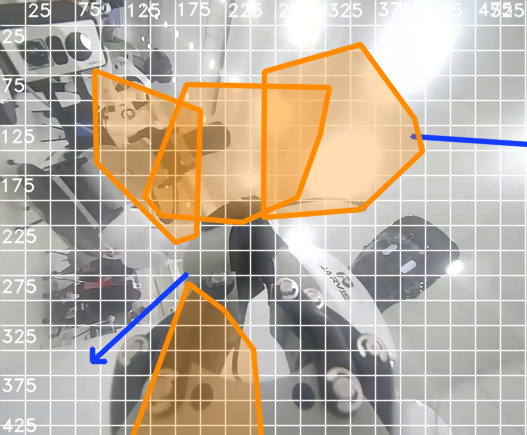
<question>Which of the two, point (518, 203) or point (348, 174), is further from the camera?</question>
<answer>point (348, 174)</answer>
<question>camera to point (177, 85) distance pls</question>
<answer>about 6.11 m</answer>
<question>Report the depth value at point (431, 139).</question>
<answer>about 3.49 m</answer>
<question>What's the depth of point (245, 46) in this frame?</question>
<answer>about 4.87 m</answer>
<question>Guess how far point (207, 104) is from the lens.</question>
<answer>about 5.82 m</answer>
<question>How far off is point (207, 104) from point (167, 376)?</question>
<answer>about 6.53 m</answer>
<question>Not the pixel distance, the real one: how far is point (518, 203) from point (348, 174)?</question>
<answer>about 2.15 m</answer>
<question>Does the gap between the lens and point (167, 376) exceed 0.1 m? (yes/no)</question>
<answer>no</answer>
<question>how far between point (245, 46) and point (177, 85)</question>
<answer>about 2.21 m</answer>
